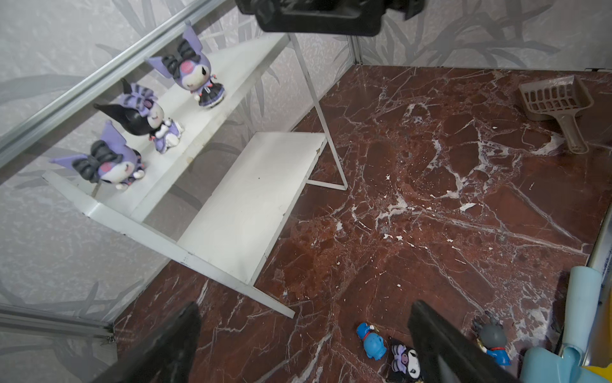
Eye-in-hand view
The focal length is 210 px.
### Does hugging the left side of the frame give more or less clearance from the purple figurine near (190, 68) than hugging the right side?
less

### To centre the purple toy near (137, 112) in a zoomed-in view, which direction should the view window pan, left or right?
left

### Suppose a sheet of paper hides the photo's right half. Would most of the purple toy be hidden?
no

